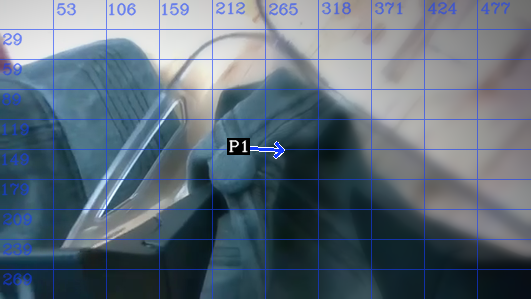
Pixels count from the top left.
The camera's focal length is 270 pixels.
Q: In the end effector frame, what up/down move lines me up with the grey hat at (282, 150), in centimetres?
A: up 1.9
